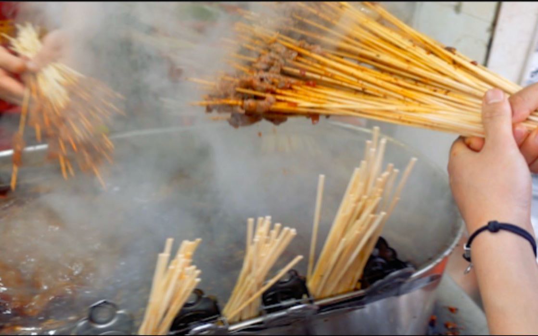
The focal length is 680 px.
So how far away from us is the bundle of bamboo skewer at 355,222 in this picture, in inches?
29.4 in
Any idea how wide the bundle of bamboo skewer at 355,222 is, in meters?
0.077 m
